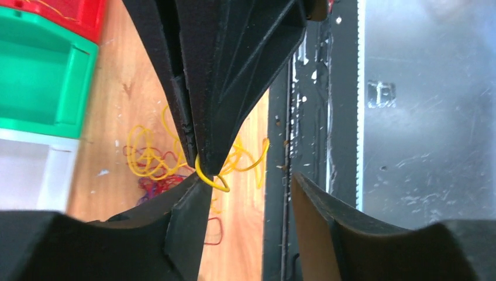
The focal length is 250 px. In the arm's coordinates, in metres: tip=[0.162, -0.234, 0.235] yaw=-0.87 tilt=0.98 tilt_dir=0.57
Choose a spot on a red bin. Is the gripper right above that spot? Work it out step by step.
Red bin: at (76, 14)
Where the gripper would land: (223, 169)
Error right in the picture ≈ -0.181 m
Error up in the picture ≈ 0.178 m
Picture right, in the arm's axes = (cos(yaw), sin(yaw)) = (cos(-0.87), sin(-0.87)) = (0.645, -0.764)
Picture up, in the arm's axes = (-sin(yaw), cos(yaw)) = (0.764, 0.645)
Move = error right * picture right + error up * picture up = -0.181 * (0.645, -0.764) + 0.178 * (0.764, 0.645) = (0.019, 0.253) m
Target = tip + move = (0.162, -0.234) + (0.019, 0.253) = (0.181, 0.019) m
Distance to move = sqrt(0.019^2 + 0.253^2) = 0.254 m
Lined up (within 0.02 m)? 0.254 >= 0.02, so no
